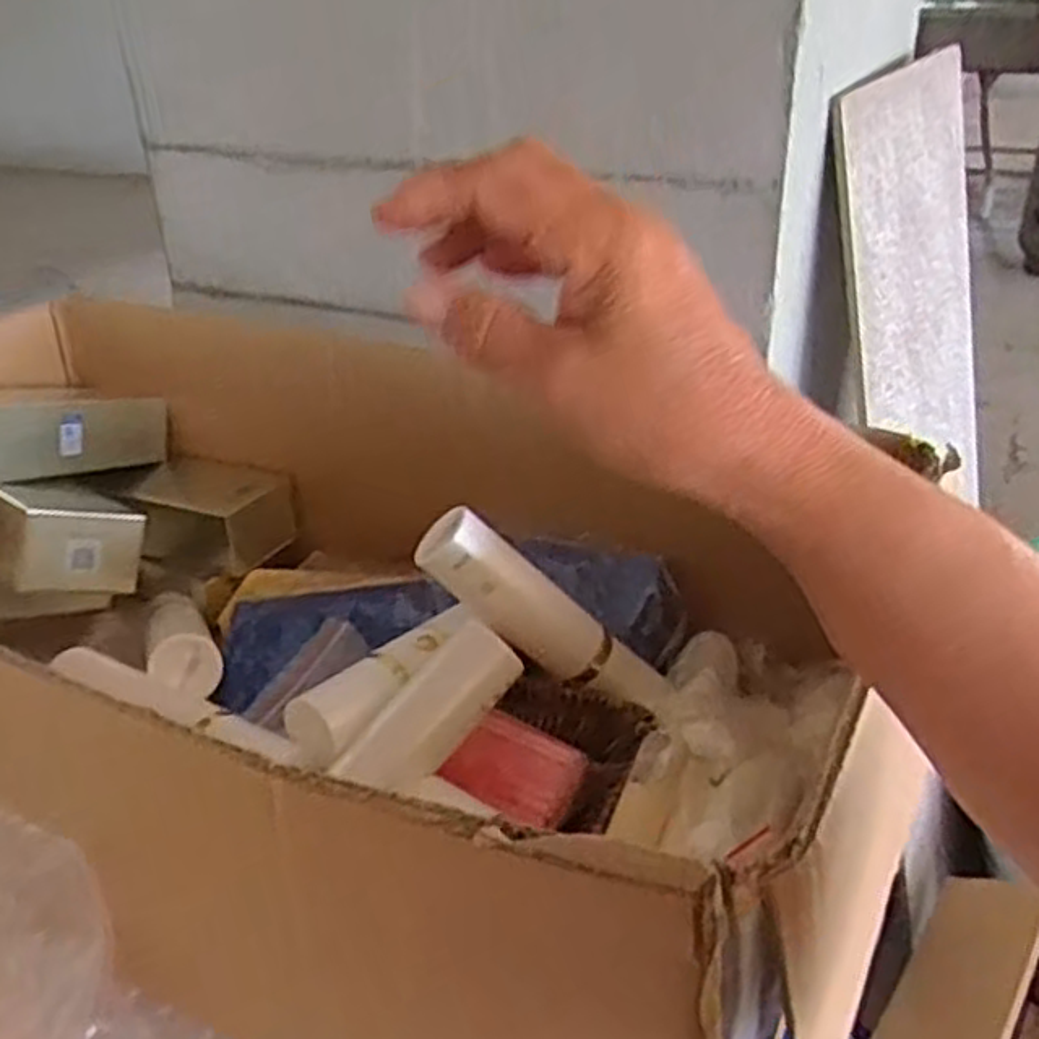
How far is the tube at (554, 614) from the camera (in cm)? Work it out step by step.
Edges: (434, 522), (657, 713)
True size ≈ 16.9 cm
Apparent size = sqrt((657 - 434)^2 + (713 - 522)^2) = 294 px
Focal length ≈ 1020 px
Distance from the camera = focal length * true size / apparent size = 1020 * 16.9 / 294 = 58.6 cm
